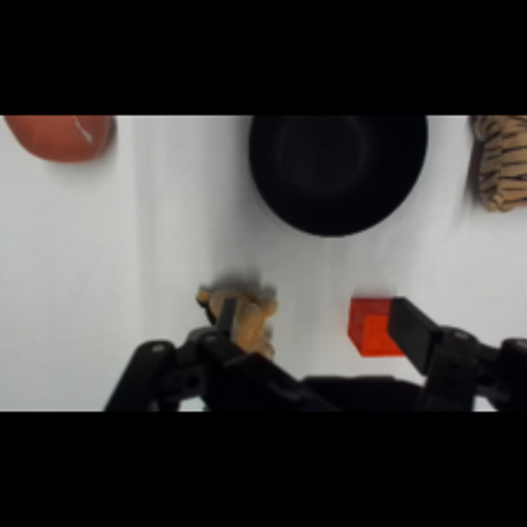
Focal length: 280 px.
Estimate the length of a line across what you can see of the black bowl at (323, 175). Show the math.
Actual size ≈ 16.8 cm
Edges: (255, 176), (417, 176)
Size in pixels = 417 - 255 = 162 px
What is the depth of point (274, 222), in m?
0.360
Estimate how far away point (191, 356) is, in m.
0.104
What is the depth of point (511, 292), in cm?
38.6
